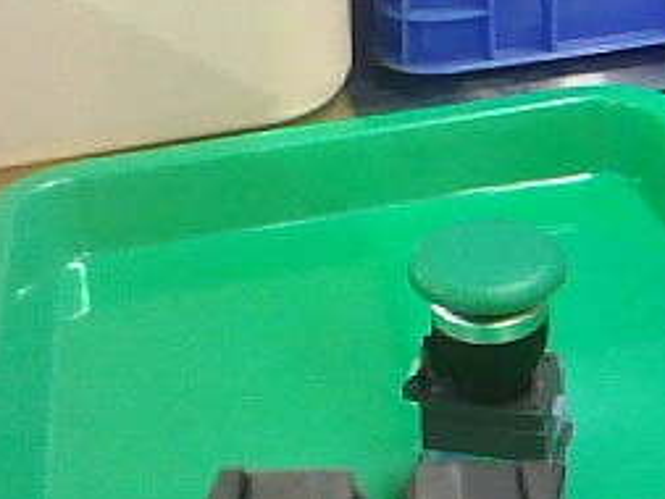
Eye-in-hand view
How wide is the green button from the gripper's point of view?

~1.4 inches

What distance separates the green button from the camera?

~11.9 inches

